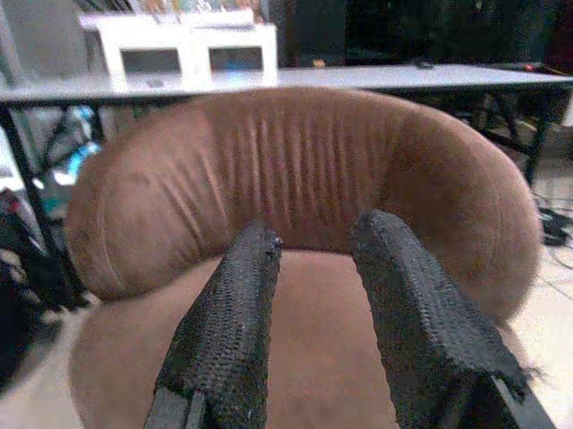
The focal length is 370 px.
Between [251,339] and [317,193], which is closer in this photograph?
[251,339]

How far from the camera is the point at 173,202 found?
0.772m

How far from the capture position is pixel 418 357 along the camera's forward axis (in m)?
0.061

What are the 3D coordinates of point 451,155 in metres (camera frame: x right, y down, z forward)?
(0.319, -0.114, 0.706)

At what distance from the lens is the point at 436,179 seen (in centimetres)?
71.1

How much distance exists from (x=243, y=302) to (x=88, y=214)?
2.306 ft

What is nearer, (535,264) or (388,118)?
(535,264)

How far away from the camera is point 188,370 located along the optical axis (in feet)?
0.186

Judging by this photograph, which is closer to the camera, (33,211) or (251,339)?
(251,339)

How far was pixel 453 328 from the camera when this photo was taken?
59 mm

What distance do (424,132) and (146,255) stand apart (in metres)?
0.623

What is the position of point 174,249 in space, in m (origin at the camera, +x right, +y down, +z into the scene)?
(-0.241, 0.077, 0.775)

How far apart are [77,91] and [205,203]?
552mm

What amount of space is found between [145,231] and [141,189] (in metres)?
0.086

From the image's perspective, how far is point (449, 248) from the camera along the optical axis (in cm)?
67.2

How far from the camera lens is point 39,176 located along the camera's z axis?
112.4cm

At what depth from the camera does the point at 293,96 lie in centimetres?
88.2

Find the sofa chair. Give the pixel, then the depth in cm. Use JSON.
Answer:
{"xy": [295, 179], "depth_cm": 85.2}
